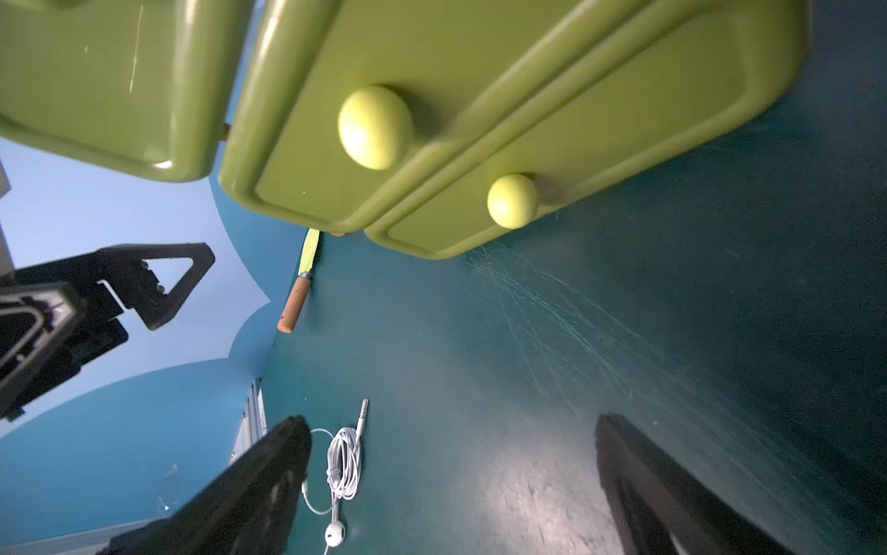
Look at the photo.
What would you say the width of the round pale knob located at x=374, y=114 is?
about 2.3 centimeters
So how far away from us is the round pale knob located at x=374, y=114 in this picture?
about 9.7 centimeters
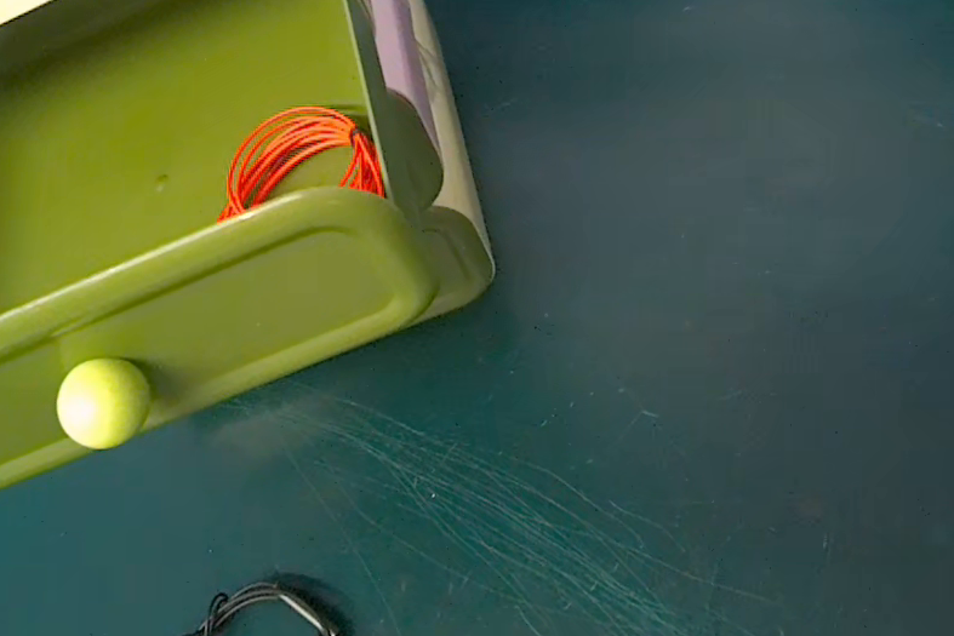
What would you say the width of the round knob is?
about 2.4 centimeters
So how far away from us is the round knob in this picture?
about 22.6 centimeters
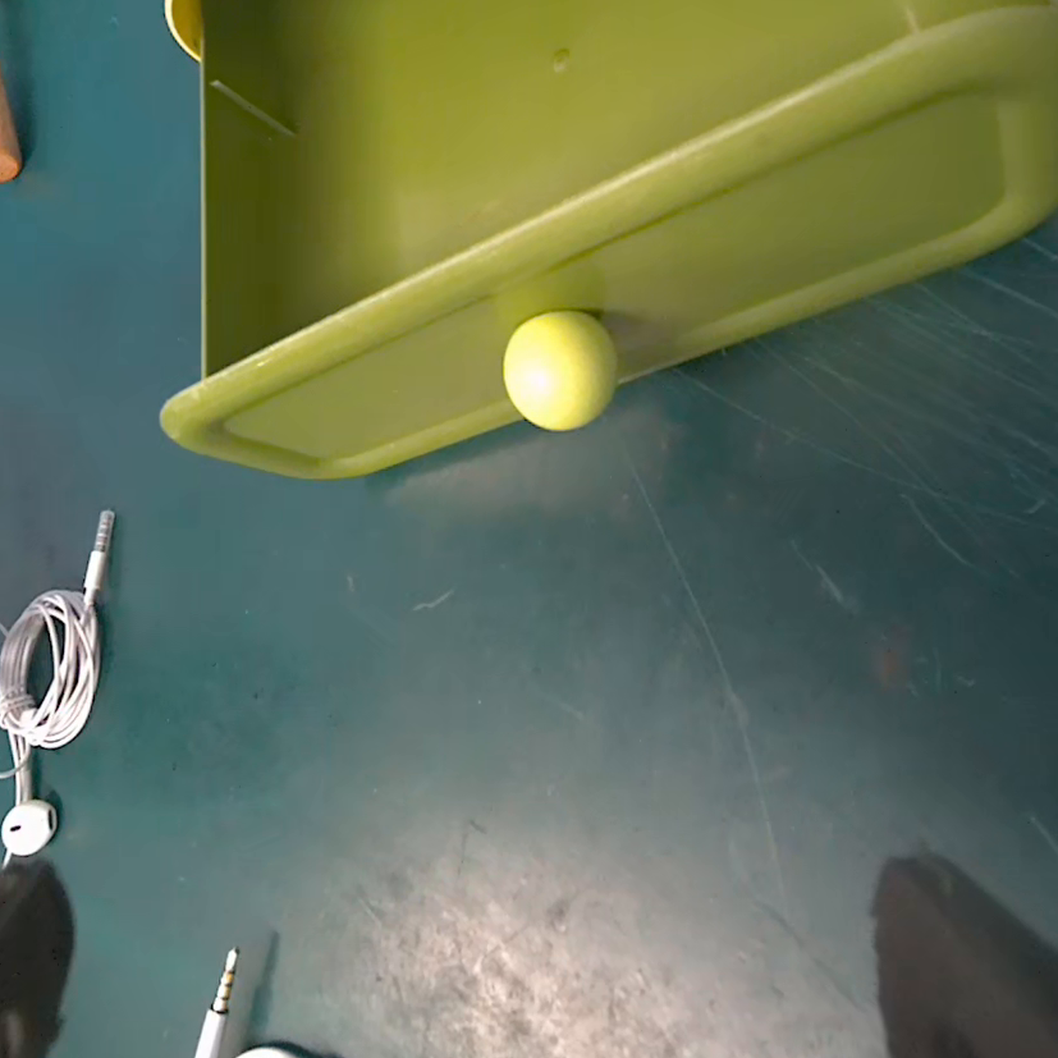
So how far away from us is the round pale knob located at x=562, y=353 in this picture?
about 17.3 centimeters
